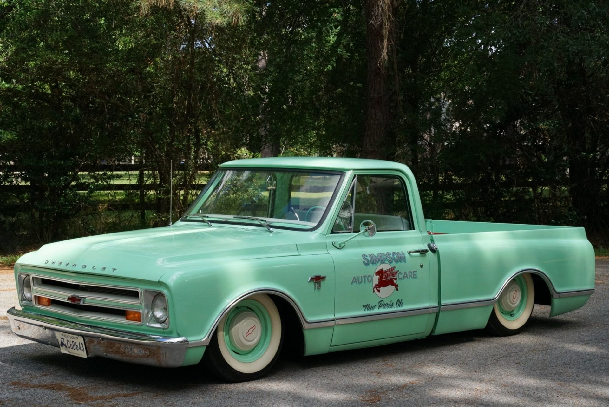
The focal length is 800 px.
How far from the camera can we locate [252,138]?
668 inches

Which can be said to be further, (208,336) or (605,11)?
(605,11)

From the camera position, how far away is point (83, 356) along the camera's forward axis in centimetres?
566

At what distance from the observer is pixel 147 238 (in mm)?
6422

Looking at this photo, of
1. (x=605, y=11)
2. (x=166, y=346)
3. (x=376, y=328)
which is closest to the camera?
(x=166, y=346)

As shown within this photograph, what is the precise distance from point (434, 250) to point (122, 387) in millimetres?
2943

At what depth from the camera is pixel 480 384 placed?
6051 millimetres

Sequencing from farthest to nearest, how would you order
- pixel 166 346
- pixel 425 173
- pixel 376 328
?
pixel 425 173, pixel 376 328, pixel 166 346

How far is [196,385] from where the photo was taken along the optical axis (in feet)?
19.0

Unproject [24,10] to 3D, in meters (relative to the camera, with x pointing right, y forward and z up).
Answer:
(-5.41, 15.38, 3.73)

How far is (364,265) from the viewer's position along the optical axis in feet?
21.4

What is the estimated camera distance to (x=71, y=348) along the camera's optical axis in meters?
5.73

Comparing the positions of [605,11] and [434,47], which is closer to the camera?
[605,11]

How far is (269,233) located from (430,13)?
38.8ft

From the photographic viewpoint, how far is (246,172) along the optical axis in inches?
285

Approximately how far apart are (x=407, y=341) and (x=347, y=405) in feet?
7.90

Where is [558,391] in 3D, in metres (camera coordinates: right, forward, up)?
(1.88, 5.89, -1.39)

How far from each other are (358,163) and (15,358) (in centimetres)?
331

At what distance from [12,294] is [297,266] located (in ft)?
18.5

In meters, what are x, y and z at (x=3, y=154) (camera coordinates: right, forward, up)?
(-5.68, 15.05, 0.93)

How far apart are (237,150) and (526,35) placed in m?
5.99

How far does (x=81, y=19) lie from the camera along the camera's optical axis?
1486 centimetres

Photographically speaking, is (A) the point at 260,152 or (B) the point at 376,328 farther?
(A) the point at 260,152
